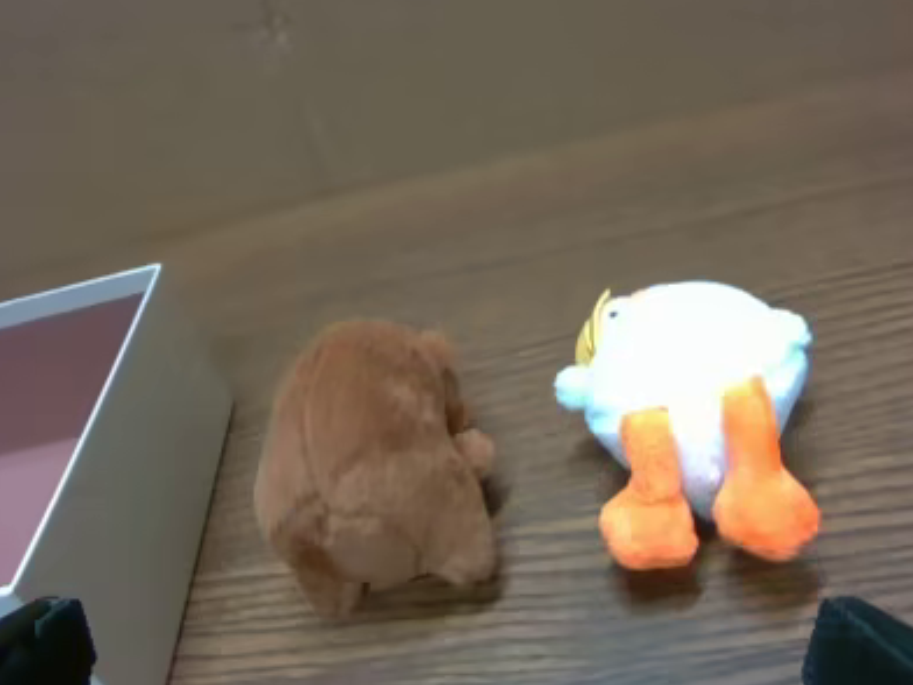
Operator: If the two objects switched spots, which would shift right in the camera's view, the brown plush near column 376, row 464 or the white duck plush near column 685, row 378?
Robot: The brown plush.
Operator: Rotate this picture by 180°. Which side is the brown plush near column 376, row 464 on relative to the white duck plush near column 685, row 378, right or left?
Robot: Right.
